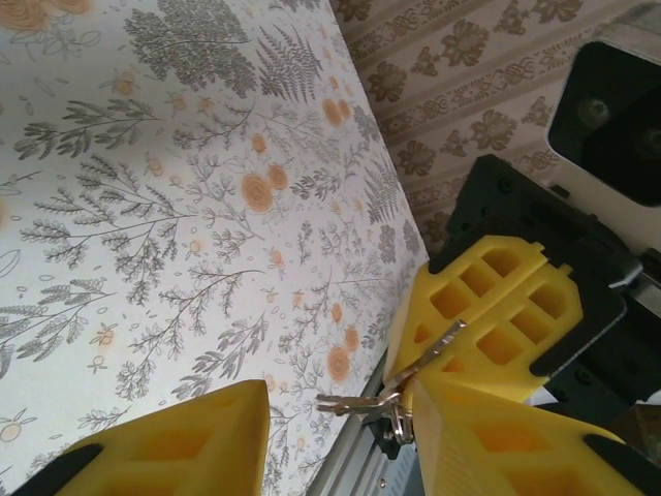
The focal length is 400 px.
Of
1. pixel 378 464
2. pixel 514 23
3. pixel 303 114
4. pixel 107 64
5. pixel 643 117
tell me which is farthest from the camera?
pixel 514 23

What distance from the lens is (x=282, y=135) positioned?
44.7cm

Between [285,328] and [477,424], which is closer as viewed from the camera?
[477,424]

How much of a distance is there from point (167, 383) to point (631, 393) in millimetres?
262

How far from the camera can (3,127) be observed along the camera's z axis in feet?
0.752

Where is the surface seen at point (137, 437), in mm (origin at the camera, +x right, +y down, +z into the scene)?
(-32, 31, 66)

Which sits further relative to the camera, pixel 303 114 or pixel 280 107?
pixel 303 114

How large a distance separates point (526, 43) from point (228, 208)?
506 mm

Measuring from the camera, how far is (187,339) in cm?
29.6

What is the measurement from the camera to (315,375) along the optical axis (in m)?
0.403

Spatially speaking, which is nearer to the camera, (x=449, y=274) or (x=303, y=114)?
(x=449, y=274)

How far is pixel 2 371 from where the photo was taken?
20.6 centimetres

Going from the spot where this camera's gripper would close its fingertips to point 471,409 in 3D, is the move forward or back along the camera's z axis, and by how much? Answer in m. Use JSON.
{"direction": "back", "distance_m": 0.021}

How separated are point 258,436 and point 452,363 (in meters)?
0.060

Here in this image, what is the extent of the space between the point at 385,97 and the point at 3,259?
2.019 ft

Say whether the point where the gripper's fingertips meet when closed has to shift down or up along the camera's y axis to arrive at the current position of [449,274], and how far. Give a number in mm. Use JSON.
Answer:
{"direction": "up", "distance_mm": 26}

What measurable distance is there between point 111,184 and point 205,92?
139 mm

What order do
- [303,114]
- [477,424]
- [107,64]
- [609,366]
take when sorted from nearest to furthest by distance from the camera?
[477,424] < [609,366] < [107,64] < [303,114]

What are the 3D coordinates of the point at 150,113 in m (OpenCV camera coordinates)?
(-0.144, -0.106, 0.312)

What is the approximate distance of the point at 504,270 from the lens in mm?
136

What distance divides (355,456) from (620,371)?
1.089 feet

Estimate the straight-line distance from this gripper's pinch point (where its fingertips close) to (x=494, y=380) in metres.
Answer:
0.048

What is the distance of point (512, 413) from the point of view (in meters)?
0.071

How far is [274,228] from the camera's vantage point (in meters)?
0.401

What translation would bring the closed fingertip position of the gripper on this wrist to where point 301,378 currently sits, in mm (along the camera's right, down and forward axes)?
(-33, 90, 291)

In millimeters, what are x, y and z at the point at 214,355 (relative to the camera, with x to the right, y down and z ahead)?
(-93, 83, 312)

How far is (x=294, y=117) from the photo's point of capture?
0.475 metres
